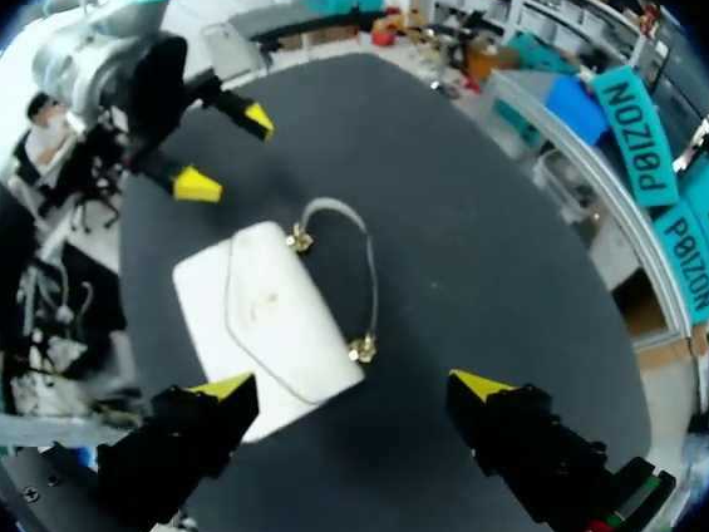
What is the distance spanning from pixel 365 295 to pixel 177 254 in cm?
27.9

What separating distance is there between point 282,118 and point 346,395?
474mm

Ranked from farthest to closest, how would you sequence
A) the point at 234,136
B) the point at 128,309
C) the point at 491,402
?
the point at 234,136 > the point at 128,309 > the point at 491,402

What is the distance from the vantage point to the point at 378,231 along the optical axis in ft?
1.084

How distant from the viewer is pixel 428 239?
324mm

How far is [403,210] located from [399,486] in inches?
13.19

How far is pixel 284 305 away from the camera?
23.9 cm

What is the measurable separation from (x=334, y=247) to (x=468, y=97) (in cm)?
199.5

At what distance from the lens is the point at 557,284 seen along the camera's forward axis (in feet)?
0.964

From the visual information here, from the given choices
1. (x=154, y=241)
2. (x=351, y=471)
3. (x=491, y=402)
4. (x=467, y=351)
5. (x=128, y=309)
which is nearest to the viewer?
(x=491, y=402)

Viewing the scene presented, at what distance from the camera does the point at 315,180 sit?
36.9 cm

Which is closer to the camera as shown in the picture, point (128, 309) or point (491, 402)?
point (491, 402)

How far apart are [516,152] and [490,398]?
5.649 ft

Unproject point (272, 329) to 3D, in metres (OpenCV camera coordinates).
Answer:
(-0.074, 0.057, 0.228)

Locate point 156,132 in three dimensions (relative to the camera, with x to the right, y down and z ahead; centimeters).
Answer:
(-18.3, -12.7, 17.4)

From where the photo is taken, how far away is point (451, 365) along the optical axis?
262 mm

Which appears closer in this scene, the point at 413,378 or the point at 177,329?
the point at 413,378

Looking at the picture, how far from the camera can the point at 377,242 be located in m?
0.324

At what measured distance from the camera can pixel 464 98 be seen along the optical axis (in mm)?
1584

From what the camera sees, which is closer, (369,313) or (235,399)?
(235,399)

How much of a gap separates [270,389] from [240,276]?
113 mm

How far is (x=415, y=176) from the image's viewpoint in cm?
36.8

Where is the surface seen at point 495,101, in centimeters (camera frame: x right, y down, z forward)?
(45.9, -54.6, 66.2)
